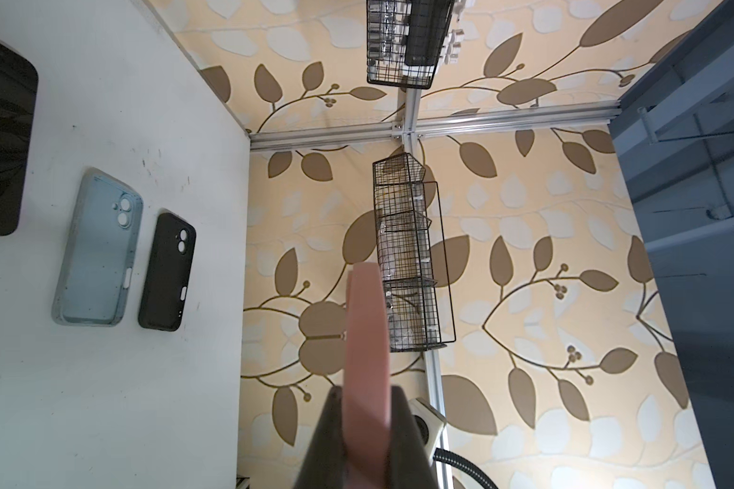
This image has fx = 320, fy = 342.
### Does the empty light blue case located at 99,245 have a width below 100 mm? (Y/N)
Y

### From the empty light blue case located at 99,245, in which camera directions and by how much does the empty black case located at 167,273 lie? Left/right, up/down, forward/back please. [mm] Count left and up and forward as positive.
(-10, -43, 104)

